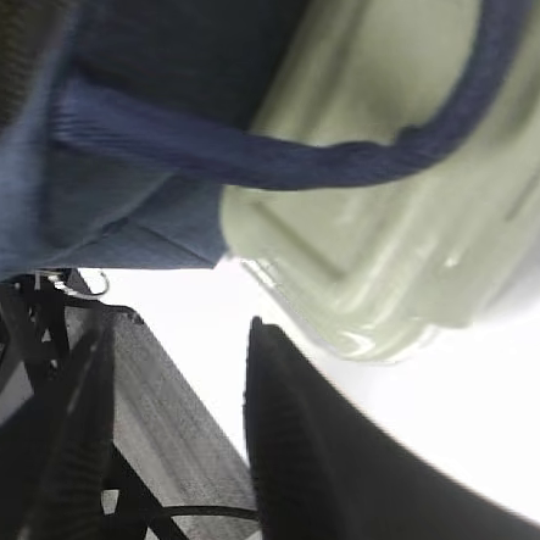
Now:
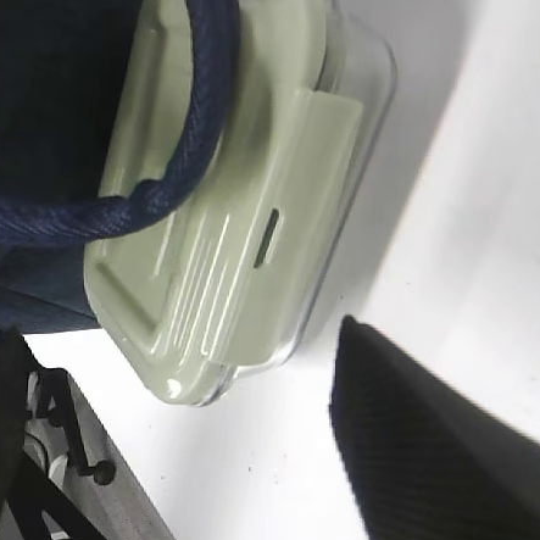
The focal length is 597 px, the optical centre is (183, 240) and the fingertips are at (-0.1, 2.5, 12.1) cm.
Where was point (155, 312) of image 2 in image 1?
[343, 262]
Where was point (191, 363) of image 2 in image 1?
[393, 320]
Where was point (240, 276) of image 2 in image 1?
[486, 227]
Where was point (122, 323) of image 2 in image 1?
[290, 269]
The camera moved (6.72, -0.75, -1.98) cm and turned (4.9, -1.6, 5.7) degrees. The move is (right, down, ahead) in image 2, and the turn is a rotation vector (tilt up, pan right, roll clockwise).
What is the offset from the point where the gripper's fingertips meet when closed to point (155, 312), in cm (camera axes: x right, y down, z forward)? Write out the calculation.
Match in image 1: (343, 262)
Lens distortion: small
With the camera's turn undone = (343, 262) rotated by (-4.9, 1.6, -5.7) degrees = (366, 297)
Parallax in x = 366 − 155 = 211 px
Pixels from centre = 366 − 183 = 183 px
Depth = (focal length × move right − pixels from centre × move ahead) / parallax = (597 × 6.72 − 183 × (-1.98)) / 211 = (4011.84 − (-362.34)) / 211 = 4374.18 / 211 = 20.7 cm
Right of the camera = (x − centre x) × depth / focal length = (155 − 183) × 20.7 / 597 = -1.0 cm
Down from the camera = (y − centre y) × depth / focal length = (312 − 240) × 20.7 / 597 = 2.5 cm
From the fingertips = (right, down, depth) − fingertips = (-1.0, 2.5, 20.7) − (-0.1, 2.5, 12.1) = (-0.9, 0.0, 8.6) cm
Would the fingertips close on that exact spot? no
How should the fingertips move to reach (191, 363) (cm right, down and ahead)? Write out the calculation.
Match in image 1: (393, 320)
Lens distortion: small
With the camera's turn undone = (393, 320) rotated by (-4.9, 1.6, -5.7) degrees = (425, 351)
Parallax in x = 425 − 191 = 234 px
Pixels from centre = 425 − 183 = 242 px
Depth = (focal length × move right − pixels from centre × move ahead) / parallax = (597 × 6.72 − 242 × (-1.98)) / 234 = (4011.84 − (-479.16)) / 234 = 4491 / 234 = 19.2 cm
Right of the camera = (x − centre x) × depth / focal length = (191 − 183) × 19.2 / 597 = 0.3 cm
Down from the camera = (y − centre y) × depth / focal length = (363 − 240) × 19.2 / 597 = 4.0 cm
From the fingertips = (right, down, depth) − fingertips = (0.3, 4.0, 19.2) − (-0.1, 2.5, 12.1) = (0.4, 1.5, 7.1) cm
Would the fingertips close on that exact spot? no
